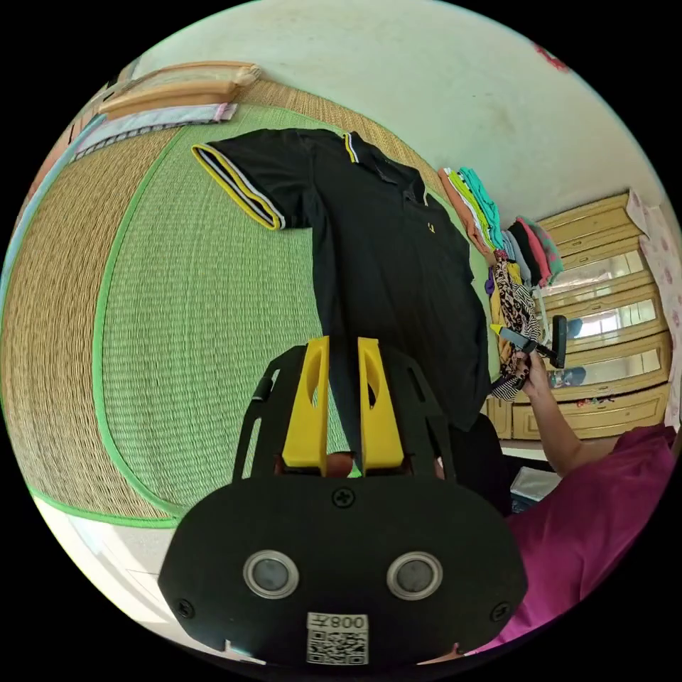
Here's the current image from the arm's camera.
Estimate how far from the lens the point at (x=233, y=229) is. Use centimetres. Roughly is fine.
18 cm.

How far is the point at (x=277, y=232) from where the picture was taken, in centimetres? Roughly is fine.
21 cm.

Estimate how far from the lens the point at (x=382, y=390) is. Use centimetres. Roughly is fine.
9 cm.

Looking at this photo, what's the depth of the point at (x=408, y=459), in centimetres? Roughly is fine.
6 cm.

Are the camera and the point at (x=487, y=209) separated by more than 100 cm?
No.

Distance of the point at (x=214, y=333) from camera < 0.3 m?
Yes.

